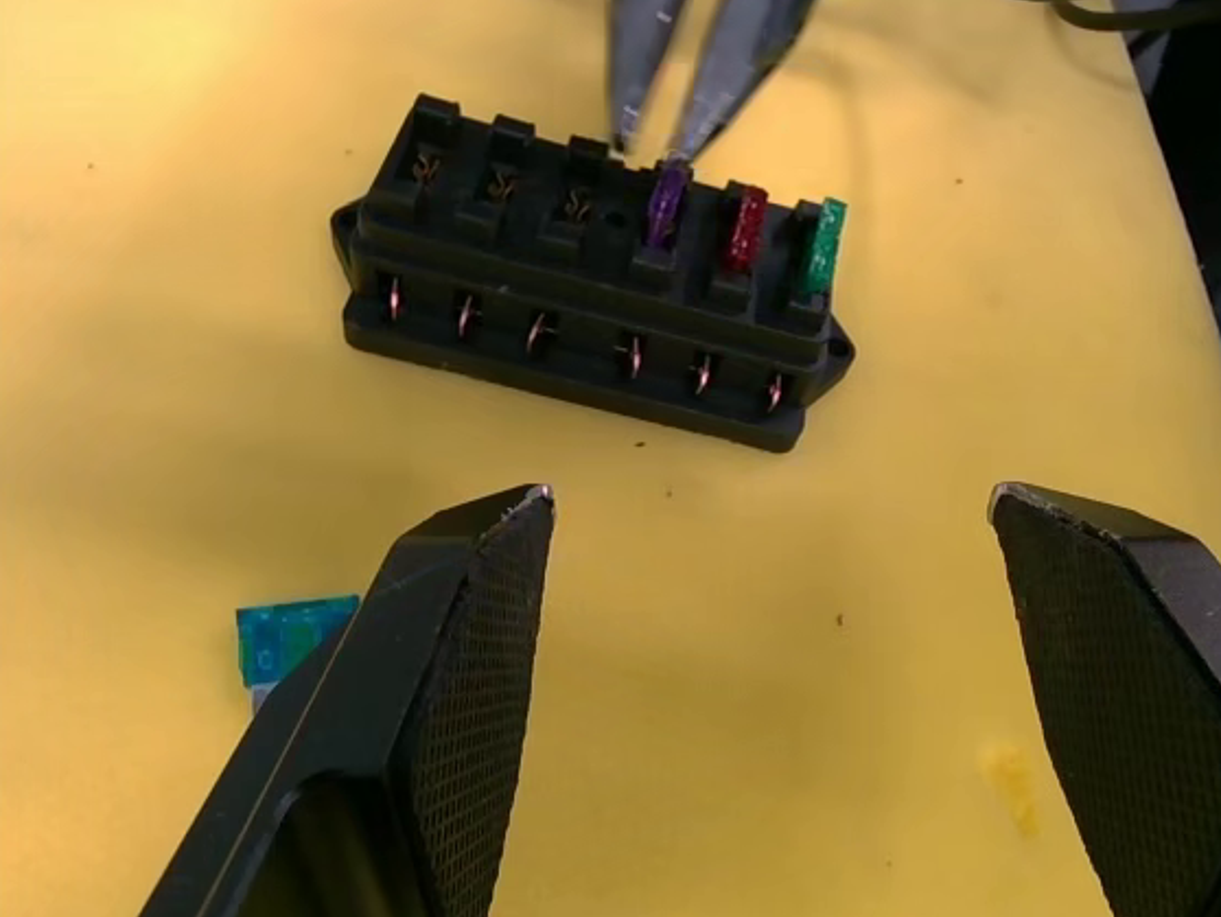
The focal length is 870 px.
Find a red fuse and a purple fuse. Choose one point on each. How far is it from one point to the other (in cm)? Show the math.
Red fuse: at (740, 257), depth: about 17.3 cm
Purple fuse: at (672, 180), depth: about 17.3 cm
Difference across the image: about 2.0 cm
Depth difference = 17.3 - 17.3 = 0.0 cm
Distance = sqrt(difference across the image^2 + depth difference^2) = sqrt(2.0^2 + 0.0^2) = 2.0 cm
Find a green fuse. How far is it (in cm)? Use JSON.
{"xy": [817, 274], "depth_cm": 17.6}
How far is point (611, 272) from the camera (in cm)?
17.1
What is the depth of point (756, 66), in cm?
16.9
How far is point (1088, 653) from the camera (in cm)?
7.9
